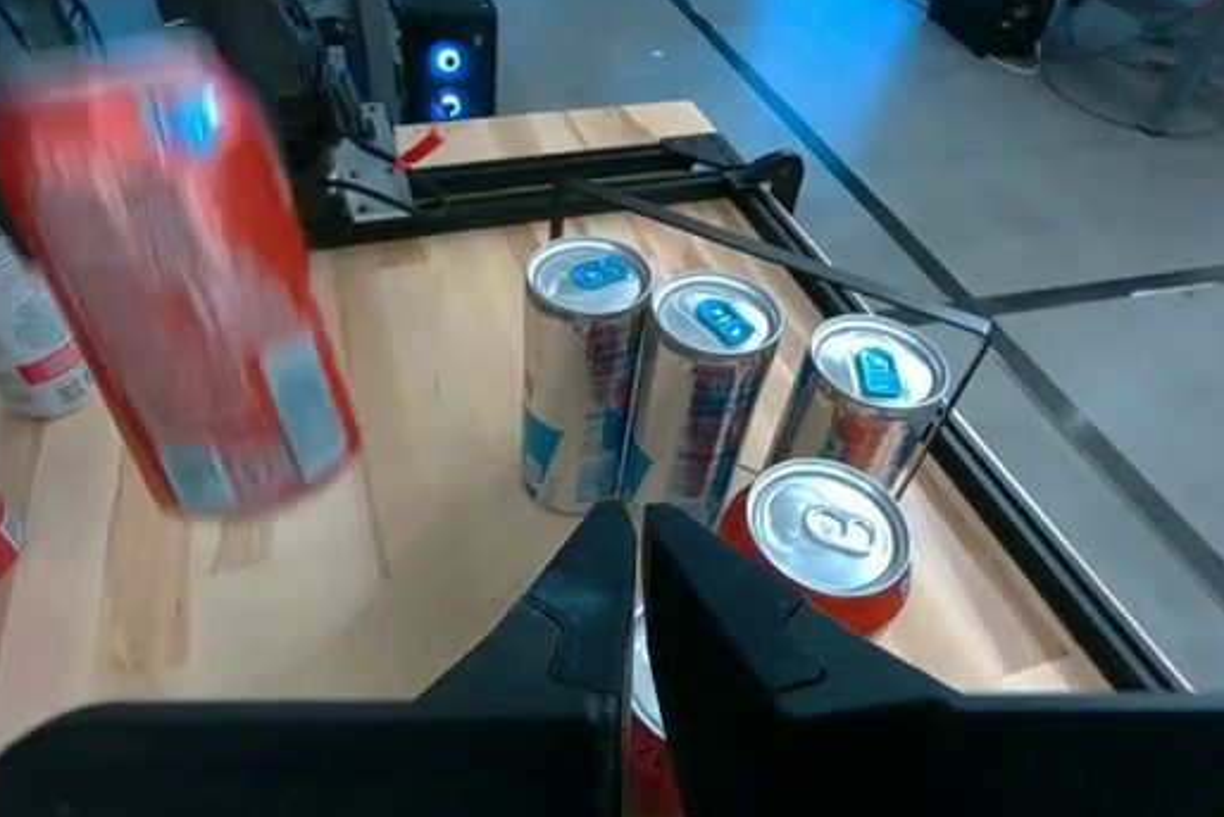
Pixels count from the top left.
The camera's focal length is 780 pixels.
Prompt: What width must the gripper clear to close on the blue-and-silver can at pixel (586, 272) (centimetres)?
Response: 4.8

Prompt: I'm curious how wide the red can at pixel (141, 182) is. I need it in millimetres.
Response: 61

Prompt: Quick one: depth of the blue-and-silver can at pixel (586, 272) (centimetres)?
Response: 31.9

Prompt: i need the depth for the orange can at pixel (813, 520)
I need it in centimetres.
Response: 25.5

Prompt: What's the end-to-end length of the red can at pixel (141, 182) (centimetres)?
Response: 11.8

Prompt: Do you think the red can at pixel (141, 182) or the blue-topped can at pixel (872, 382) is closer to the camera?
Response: red can

